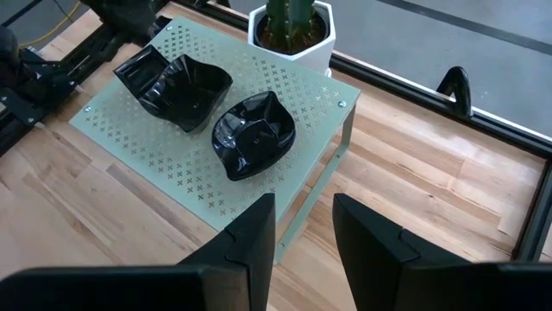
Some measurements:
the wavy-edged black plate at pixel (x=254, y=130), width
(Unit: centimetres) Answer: 8.8 cm
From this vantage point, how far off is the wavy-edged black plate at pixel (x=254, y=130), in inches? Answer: 12.0 in
